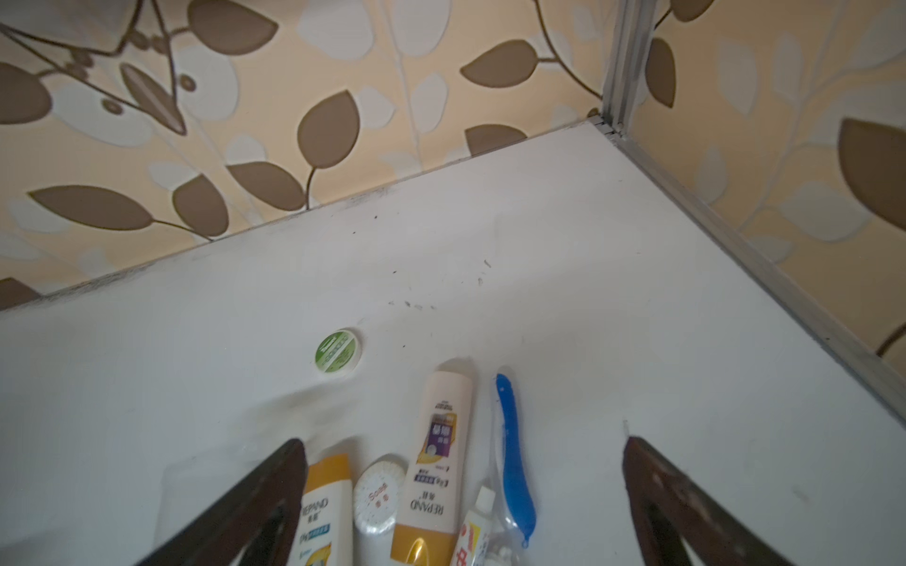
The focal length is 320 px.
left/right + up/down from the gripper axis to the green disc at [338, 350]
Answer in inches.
5.1 to the left; 4.9 down
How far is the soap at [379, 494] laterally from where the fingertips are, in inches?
2.6 to the left
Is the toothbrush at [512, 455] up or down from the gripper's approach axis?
down
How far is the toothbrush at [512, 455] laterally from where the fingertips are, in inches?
1.6 to the right
